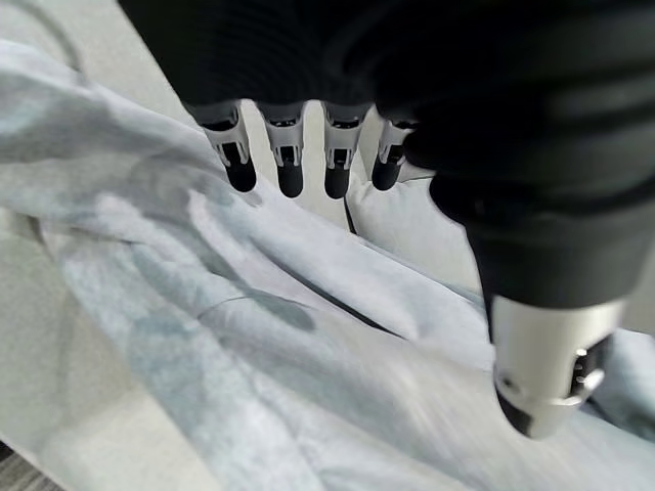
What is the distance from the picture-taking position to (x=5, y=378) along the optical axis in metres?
0.158

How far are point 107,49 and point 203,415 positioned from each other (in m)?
0.209

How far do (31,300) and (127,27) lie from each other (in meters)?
0.150

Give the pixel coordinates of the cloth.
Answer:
(257, 349)

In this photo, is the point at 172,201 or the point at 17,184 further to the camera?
the point at 172,201

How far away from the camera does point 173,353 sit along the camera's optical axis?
20.0 cm

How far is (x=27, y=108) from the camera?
0.138 metres

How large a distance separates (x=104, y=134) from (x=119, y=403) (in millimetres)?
151

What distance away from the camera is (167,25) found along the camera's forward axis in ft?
0.196

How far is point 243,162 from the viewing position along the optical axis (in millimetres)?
151

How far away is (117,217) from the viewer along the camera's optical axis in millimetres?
202

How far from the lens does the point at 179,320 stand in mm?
210

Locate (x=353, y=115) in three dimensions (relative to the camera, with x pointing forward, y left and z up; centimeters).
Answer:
(12.9, -0.8, 6.0)

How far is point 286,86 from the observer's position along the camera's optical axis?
7.4 centimetres

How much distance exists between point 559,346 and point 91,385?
219 millimetres

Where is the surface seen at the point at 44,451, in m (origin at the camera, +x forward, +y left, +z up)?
(0.177, 0.162, -0.105)

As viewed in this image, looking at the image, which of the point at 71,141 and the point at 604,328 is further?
the point at 71,141
